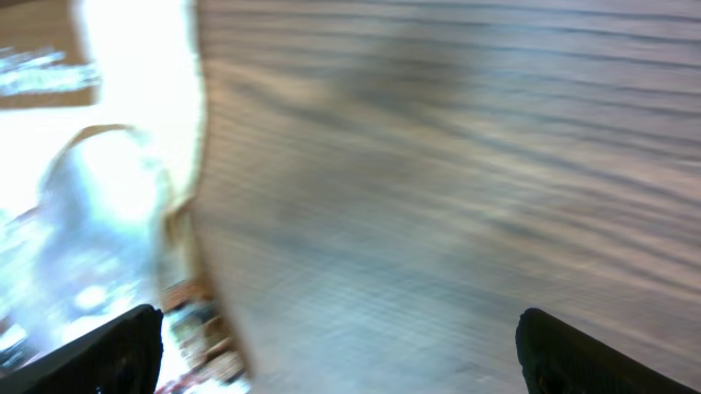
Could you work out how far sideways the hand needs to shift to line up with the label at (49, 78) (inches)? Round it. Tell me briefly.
Approximately 5 inches to the left.
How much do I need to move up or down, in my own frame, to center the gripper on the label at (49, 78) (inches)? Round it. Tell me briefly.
Moving 2 inches up aligns it.
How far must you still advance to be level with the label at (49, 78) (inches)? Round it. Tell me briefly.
About 4 inches, forward only.
